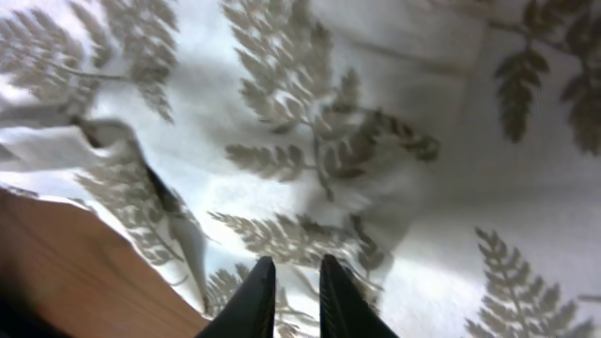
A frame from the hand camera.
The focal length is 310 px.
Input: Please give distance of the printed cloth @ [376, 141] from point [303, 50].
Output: Looks like 1.9 inches.
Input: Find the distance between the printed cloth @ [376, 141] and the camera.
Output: Maybe 5.0 inches.
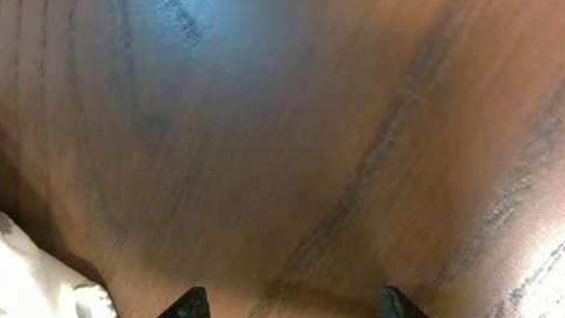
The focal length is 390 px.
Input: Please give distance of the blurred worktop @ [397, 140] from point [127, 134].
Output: Looks like 2.9 inches.
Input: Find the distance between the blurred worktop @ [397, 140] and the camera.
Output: Maybe 3.4 inches.
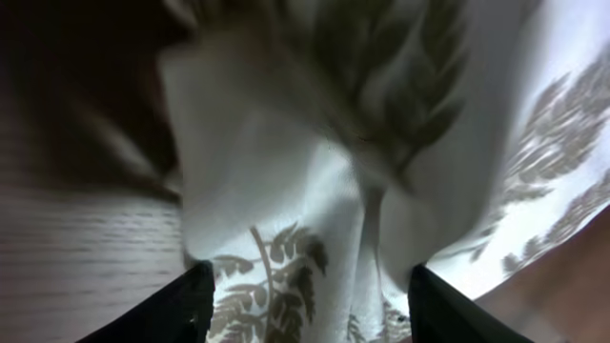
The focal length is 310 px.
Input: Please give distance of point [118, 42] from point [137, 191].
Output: Looks like 1.7 inches.
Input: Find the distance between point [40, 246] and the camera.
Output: Maybe 3.5 inches.
